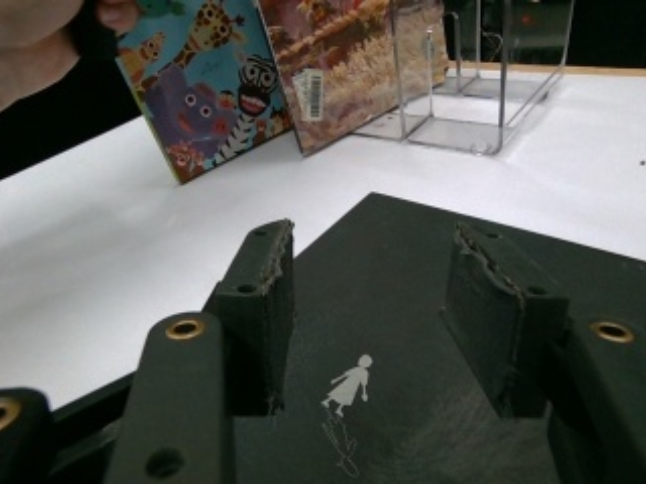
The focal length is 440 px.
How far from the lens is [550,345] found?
7.1cm

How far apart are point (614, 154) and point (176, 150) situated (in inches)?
13.02

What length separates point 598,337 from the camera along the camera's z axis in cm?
6.5

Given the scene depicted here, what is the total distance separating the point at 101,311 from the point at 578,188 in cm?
30.3

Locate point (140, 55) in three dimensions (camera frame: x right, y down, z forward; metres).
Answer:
(-0.138, -0.141, 0.335)

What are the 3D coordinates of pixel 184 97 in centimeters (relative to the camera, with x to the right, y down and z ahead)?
(-11.3, -11.9, 36.3)

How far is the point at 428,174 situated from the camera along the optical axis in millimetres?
316

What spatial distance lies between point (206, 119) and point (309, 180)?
0.364 feet

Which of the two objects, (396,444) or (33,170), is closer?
(396,444)

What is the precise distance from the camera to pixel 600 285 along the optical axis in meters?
0.158

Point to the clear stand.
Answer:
[459,81]

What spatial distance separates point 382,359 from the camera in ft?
0.502

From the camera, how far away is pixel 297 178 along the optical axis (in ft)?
1.158

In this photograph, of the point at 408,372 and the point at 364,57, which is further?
the point at 364,57

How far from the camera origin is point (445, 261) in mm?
187

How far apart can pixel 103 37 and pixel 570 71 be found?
0.397 metres

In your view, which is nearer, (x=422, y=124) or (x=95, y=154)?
(x=422, y=124)

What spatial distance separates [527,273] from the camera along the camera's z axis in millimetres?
77
